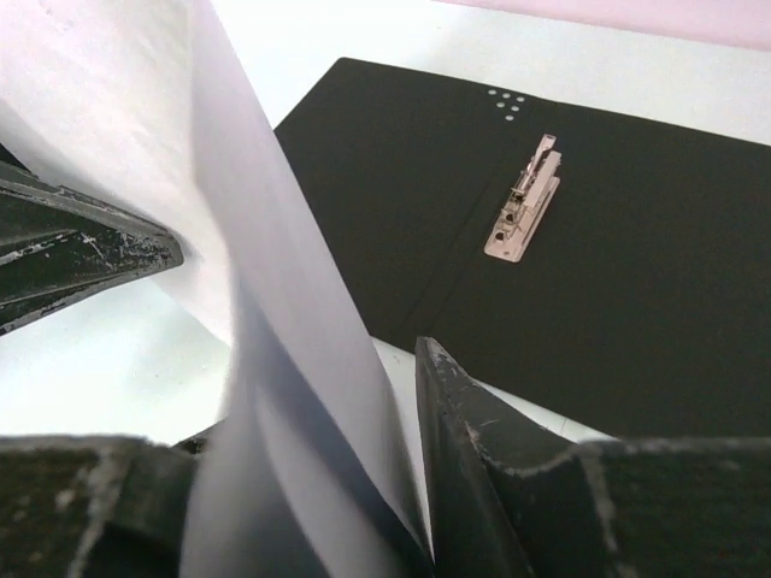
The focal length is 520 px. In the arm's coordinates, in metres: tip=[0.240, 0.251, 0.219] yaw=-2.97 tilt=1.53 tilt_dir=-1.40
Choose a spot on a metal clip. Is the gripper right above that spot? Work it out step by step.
Metal clip: at (533, 192)
Going straight down, the gripper lands at: (437, 521)
Gap right in the picture ≈ 0.096 m
Gap up in the picture ≈ 0.238 m
Picture right, in the arm's axes = (cos(yaw), sin(yaw)) = (cos(-2.97), sin(-2.97)) = (-0.985, -0.171)
Picture up, in the arm's axes = (-sin(yaw), cos(yaw)) = (0.171, -0.985)
Move = gap right × picture right + gap up × picture up = 0.096 × (-0.985, -0.171) + 0.238 × (0.171, -0.985) = (-0.054, -0.251) m
Target = tip + move = (0.240, 0.251) + (-0.054, -0.251) = (0.186, 0.000) m
Distance to move = √((-0.054)² + (-0.251)²) = 0.257 m
Lined up (within 0.02 m)? 0.257 ≥ 0.02, so no
